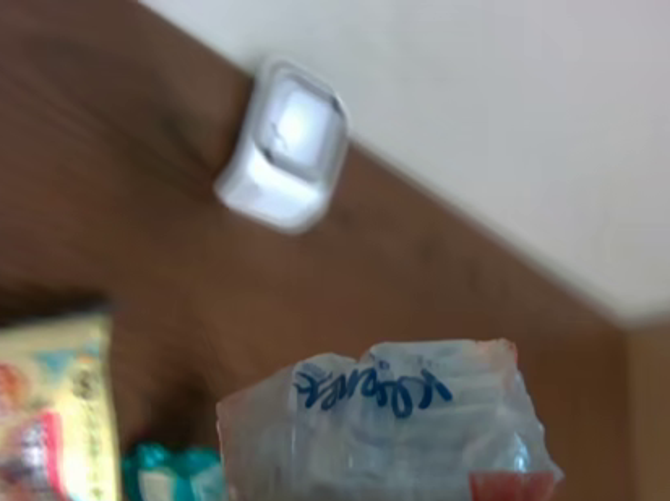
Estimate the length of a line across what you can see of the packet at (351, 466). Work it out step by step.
Actual size ~ 4.4 cm
Edge pixels: (225, 473), (549, 457)
Apparent size = sqrt((549 - 225)**2 + (473 - 457)**2) = 324 px
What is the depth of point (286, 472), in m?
0.068
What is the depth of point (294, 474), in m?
0.067
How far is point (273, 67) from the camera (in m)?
0.533
